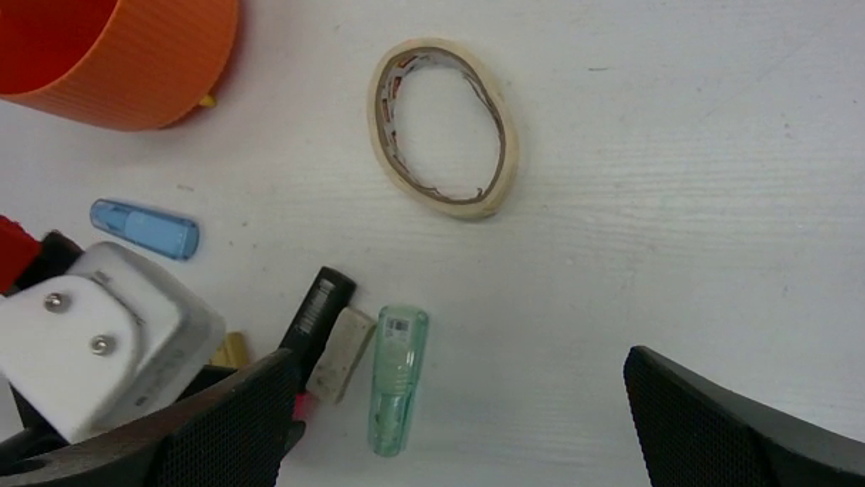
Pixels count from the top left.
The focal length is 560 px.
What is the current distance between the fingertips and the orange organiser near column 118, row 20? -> 249 millimetres.
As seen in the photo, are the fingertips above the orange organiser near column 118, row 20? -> No.
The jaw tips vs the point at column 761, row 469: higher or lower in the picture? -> Higher.
